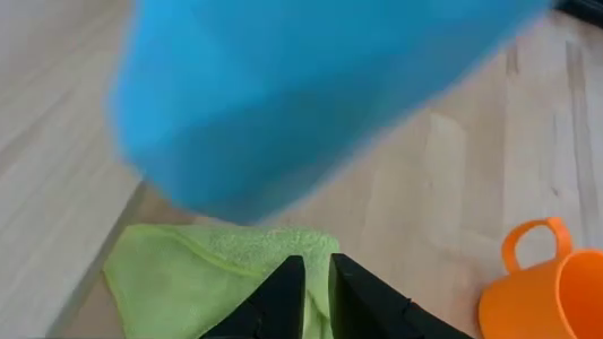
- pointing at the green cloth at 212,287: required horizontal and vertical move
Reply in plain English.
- 6.4 cm to the left and 9.3 cm down in the gripper's own frame.
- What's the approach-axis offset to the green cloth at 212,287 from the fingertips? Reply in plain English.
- Approx. 13.7 cm.
